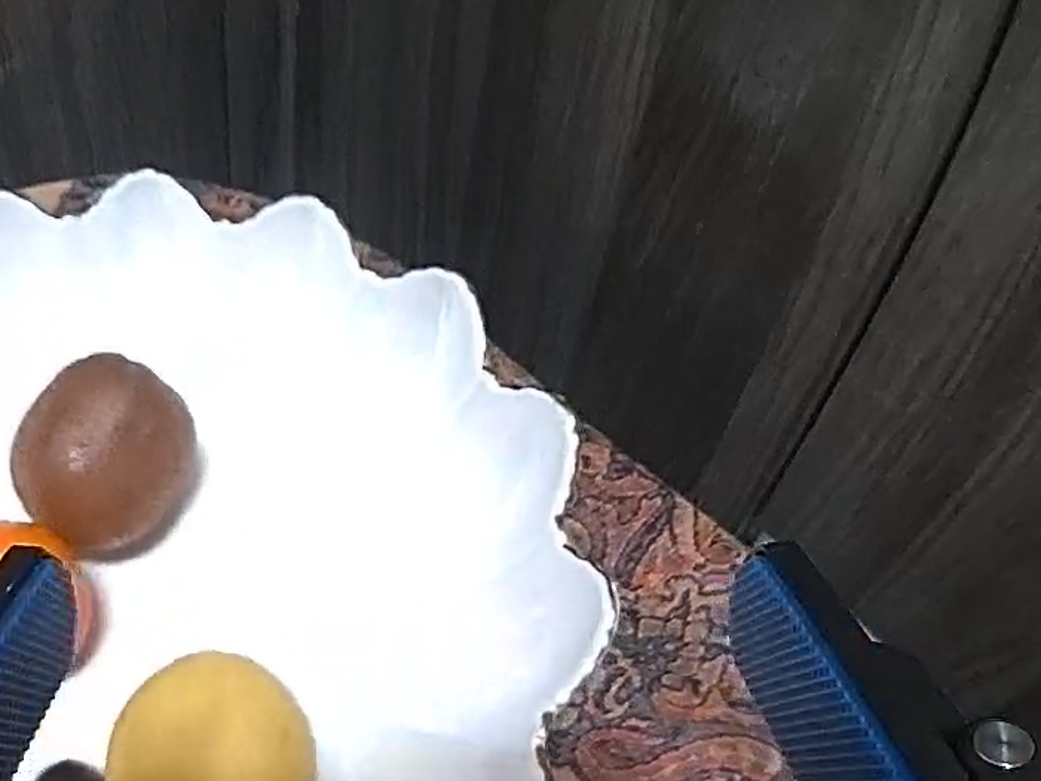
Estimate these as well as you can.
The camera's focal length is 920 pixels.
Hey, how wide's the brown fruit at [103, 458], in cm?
5.6
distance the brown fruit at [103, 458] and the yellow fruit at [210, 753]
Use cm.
10.2
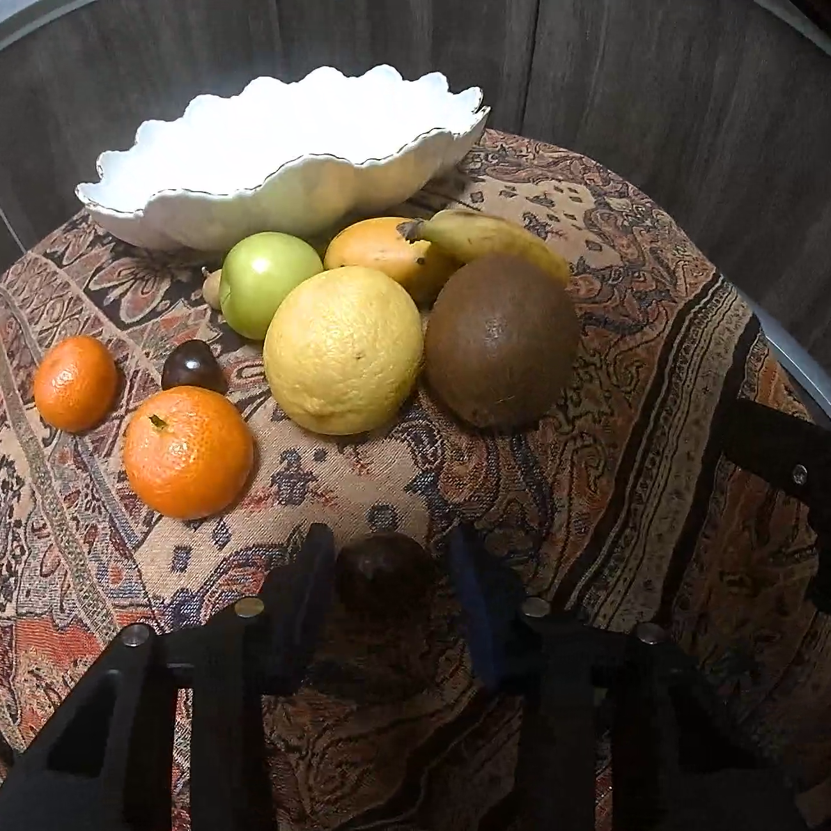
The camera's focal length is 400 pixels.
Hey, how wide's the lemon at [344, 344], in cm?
5.0
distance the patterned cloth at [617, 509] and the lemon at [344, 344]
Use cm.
11.3
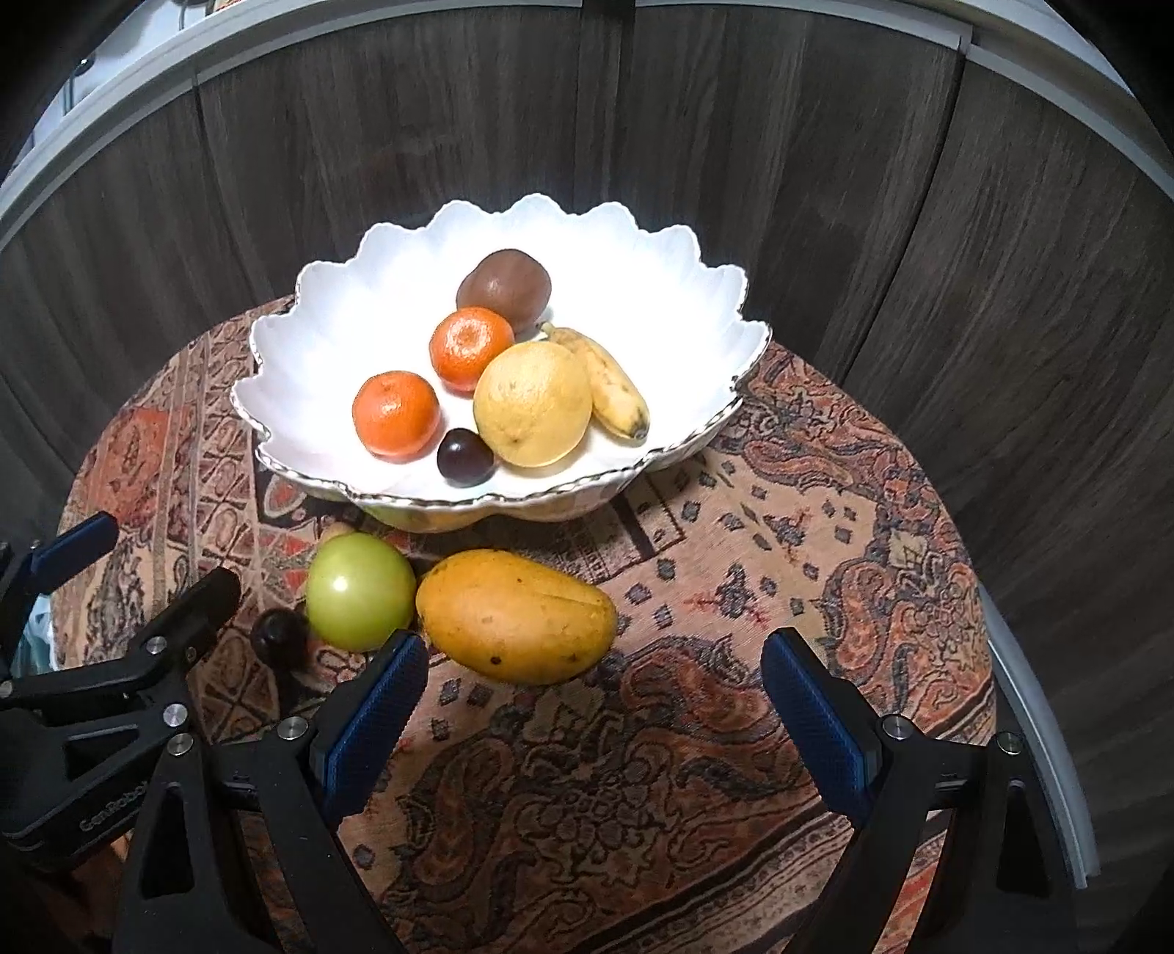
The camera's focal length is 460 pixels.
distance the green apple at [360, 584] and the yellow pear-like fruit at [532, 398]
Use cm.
9.8
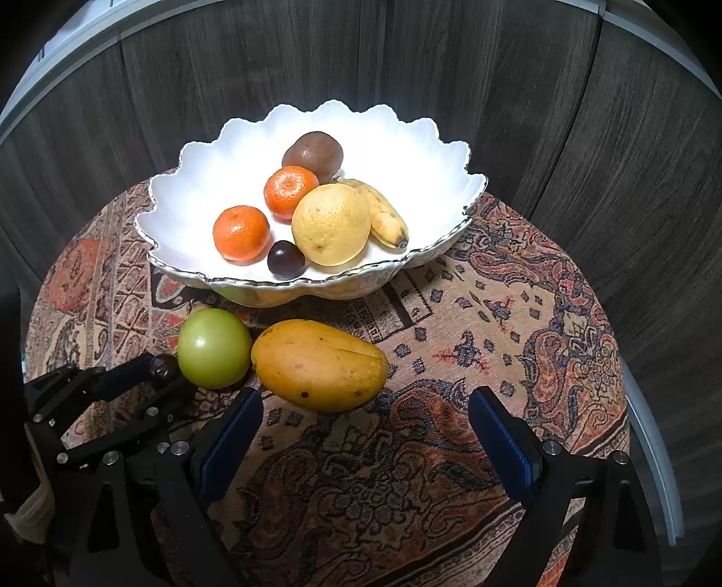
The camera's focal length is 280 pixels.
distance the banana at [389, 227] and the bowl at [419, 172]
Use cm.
9.6
